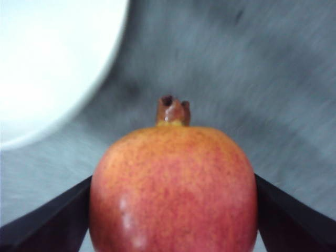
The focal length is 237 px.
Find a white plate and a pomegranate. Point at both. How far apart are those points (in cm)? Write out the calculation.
White plate: at (48, 62), depth ~ 16.0 cm
Pomegranate: at (173, 184), depth ~ 8.0 cm
Offset in the image plane ~ 10.4 cm
Depth offset = 16.0 - 8.0 = 8.0 cm
Straight-line distance = sqrt(offset in the image plane**2 + depth offset**2) = sqrt(10.4**2 + 8.0**2) = 13.1 cm
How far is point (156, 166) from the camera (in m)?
0.084
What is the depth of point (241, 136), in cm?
16.7
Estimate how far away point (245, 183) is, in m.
0.092
